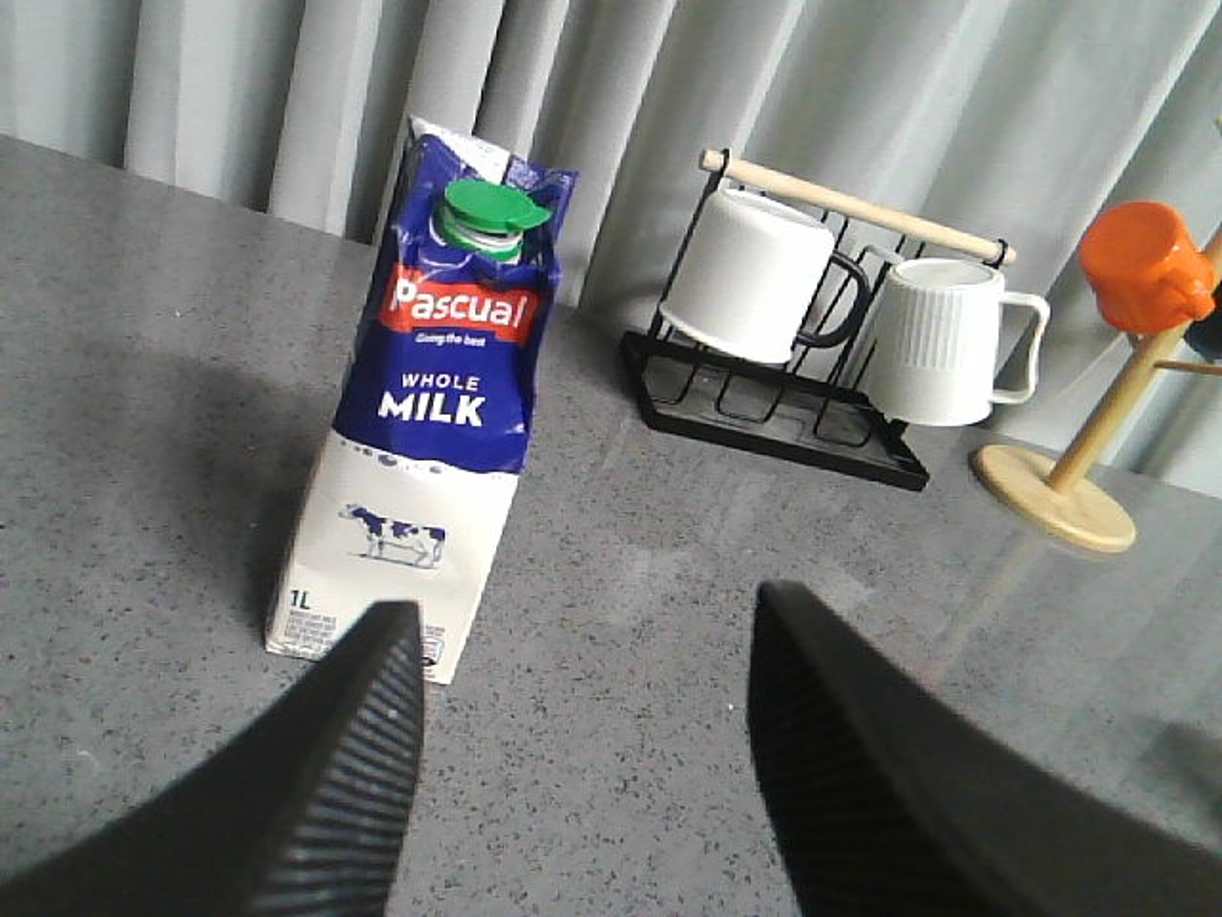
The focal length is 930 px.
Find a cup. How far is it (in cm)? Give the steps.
Location: (940, 304)
Edge pixels: (947, 425), (966, 262)
Span in the image = √((966 - 947)² + (425 - 262)²) = 164 px
Real span ≈ 11.3 cm
Distance from the camera = focal length × real span / span in the image = 930 × 11.3 / 164 = 64.1 cm
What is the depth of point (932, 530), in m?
0.663
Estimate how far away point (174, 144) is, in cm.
69.4
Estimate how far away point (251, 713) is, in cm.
33.8
